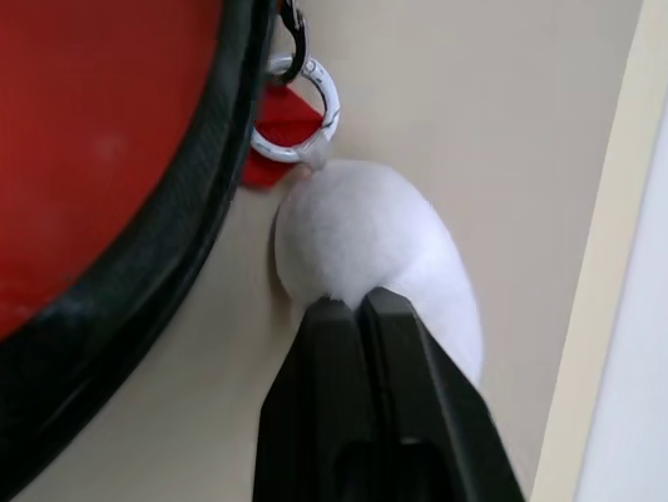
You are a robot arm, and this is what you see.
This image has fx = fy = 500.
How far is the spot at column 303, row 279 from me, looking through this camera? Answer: 98 mm
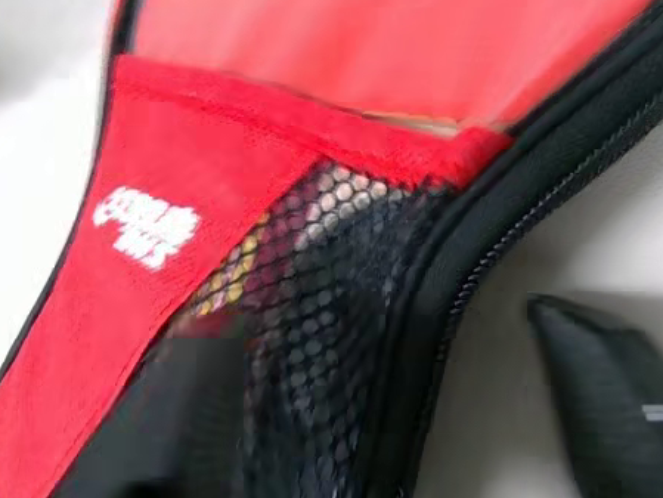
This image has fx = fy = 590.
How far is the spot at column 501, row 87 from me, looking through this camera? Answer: 95 mm
